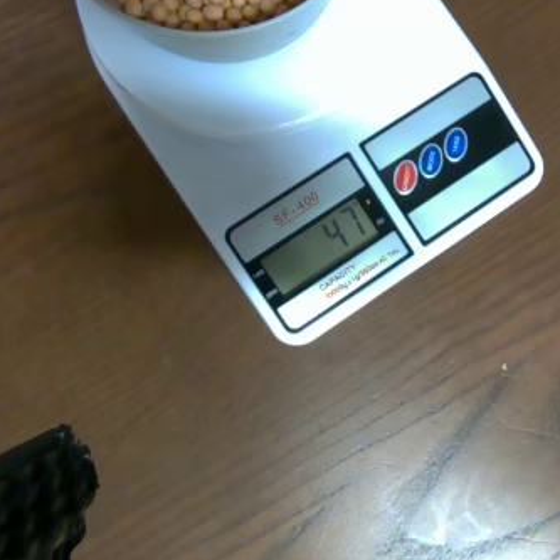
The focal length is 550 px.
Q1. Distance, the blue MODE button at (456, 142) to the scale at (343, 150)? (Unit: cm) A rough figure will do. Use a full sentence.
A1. A straight line from the blue MODE button at (456, 142) to the scale at (343, 150) would be 5 cm long.

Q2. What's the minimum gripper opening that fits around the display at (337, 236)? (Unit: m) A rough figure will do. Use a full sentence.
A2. A gripper closing on the display at (337, 236) needs an opening of about 0.02 m.

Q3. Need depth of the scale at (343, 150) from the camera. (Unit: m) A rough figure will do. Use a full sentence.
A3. The range from the camera to the scale at (343, 150) is 0.25 m.

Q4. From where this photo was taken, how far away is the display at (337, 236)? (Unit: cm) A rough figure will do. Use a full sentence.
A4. The distance between the lens and the display at (337, 236) is 25 cm.

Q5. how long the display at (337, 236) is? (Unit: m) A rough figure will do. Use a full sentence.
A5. The true length of the display at (337, 236), not its pixel size, is 0.05 m.

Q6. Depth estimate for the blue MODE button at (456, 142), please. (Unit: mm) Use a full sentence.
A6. The z-distance from the camera to the blue MODE button at (456, 142) is 255 mm.

